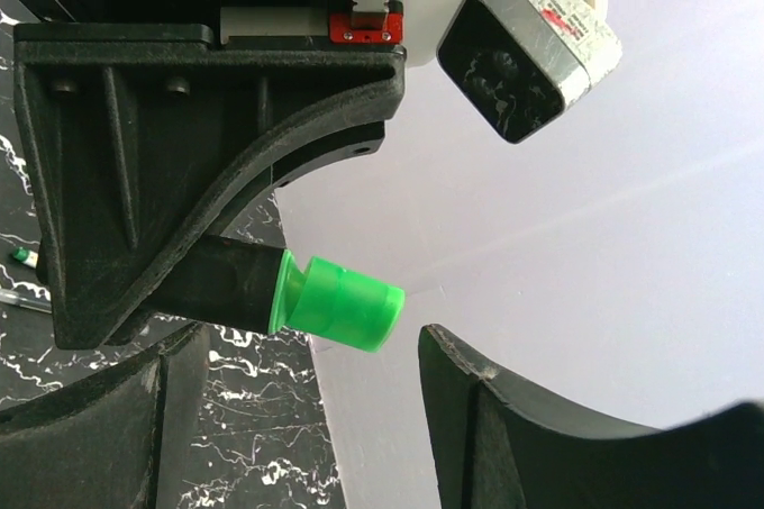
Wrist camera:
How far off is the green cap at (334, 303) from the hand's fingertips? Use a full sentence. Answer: The separation between the fingertips and the green cap at (334, 303) measures 13 mm.
